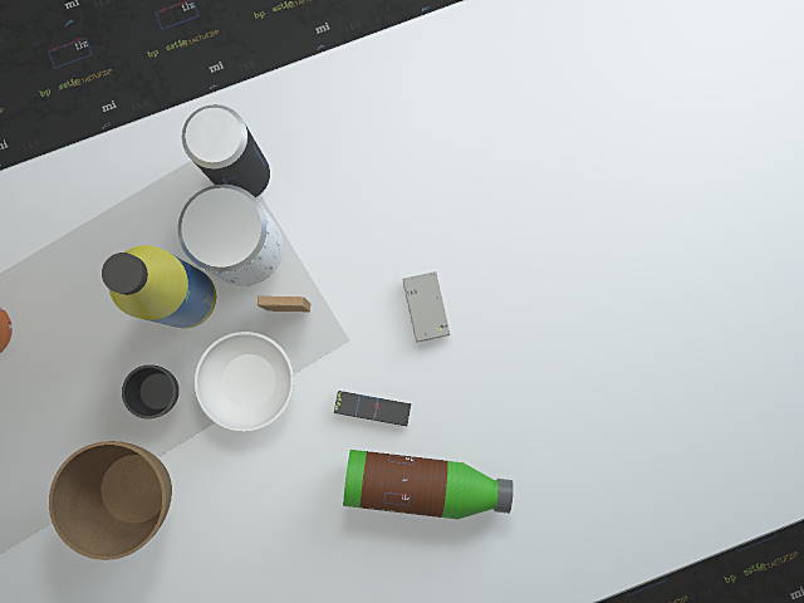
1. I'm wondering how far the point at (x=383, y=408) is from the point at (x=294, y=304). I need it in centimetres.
Approx. 13.1 centimetres.
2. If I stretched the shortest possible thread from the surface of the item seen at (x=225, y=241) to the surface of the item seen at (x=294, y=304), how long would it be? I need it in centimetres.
Approx. 2.0 centimetres.
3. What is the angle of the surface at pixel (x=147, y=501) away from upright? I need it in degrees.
Approx. 90 degrees.
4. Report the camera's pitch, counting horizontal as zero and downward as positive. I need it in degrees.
Approx. 85 degrees.
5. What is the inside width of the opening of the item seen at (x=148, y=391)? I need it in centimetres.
Approx. 4.3 centimetres.
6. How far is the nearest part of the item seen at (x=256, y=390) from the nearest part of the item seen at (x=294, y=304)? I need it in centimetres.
Approx. 2.3 centimetres.
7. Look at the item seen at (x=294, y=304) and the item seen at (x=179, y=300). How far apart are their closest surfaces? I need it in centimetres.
Approx. 4.9 centimetres.
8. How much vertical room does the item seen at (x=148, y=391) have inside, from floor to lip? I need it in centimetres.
Approx. 3.0 centimetres.
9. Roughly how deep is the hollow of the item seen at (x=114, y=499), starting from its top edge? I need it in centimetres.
Approx. 7.5 centimetres.
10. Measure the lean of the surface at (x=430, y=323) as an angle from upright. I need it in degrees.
Approx. 90 degrees.
